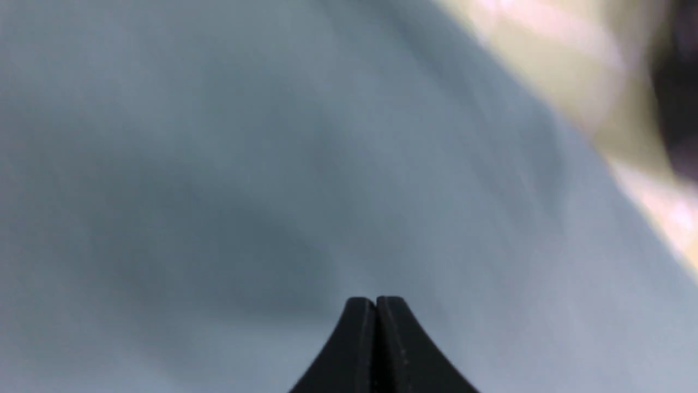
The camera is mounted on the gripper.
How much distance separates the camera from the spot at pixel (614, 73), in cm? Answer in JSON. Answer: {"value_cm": 16.2}
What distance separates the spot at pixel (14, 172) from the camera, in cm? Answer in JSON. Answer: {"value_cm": 15.9}
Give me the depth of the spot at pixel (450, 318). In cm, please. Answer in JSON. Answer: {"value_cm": 16.4}
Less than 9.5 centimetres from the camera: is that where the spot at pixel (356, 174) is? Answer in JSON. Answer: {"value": false}
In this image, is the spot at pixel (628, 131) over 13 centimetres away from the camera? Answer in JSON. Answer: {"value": true}
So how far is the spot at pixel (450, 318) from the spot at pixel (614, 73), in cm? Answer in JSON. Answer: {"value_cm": 9.6}
